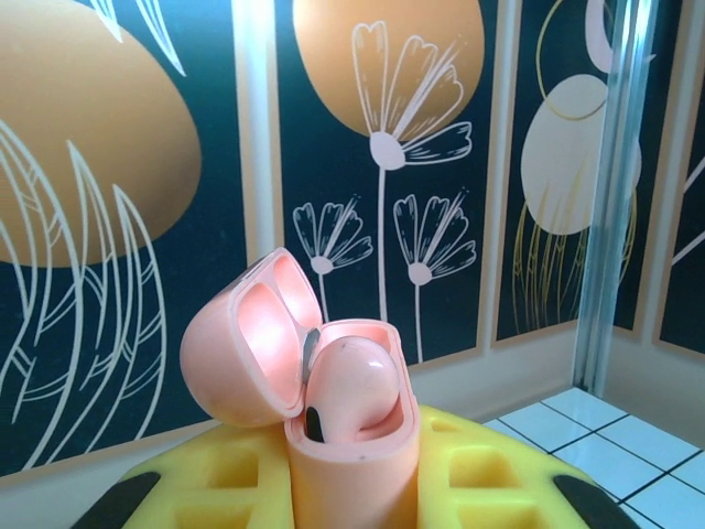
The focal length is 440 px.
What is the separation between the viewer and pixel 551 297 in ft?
2.446

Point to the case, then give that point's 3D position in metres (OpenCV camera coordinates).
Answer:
[353,474], at (0.000, 0.028, 0.059)

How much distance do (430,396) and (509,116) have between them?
424 millimetres

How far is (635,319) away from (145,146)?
79.0 centimetres

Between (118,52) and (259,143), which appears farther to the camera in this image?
(259,143)

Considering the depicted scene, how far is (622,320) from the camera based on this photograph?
763mm

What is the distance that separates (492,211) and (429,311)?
0.577ft

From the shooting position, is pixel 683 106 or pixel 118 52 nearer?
pixel 118 52

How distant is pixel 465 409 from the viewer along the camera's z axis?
0.699m

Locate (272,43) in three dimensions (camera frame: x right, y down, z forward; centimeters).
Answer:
(-8.0, -22.9, 44.4)

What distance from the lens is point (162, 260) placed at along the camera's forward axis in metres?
0.438

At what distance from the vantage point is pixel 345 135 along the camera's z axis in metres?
0.504

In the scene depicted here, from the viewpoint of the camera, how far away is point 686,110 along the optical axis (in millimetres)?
641

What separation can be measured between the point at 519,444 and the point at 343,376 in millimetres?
32

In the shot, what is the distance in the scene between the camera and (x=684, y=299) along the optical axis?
67.4cm

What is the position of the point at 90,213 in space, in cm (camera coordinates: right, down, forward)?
(-24.0, -5.0, 40.0)

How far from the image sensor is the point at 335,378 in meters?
0.066
